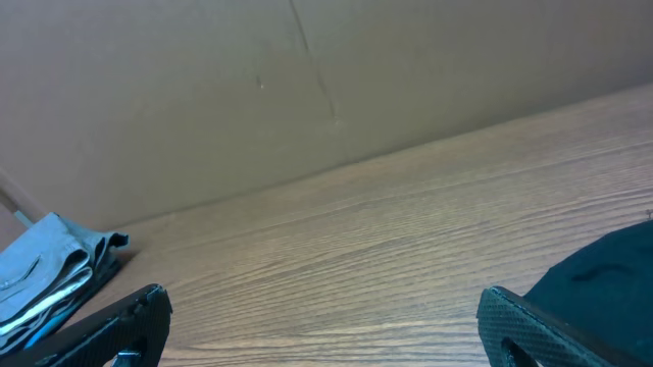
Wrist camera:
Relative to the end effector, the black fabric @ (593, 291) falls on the right.
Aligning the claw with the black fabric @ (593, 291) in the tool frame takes 8.1 in to the right and 4.2 in down.
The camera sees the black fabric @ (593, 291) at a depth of 9.8 in.
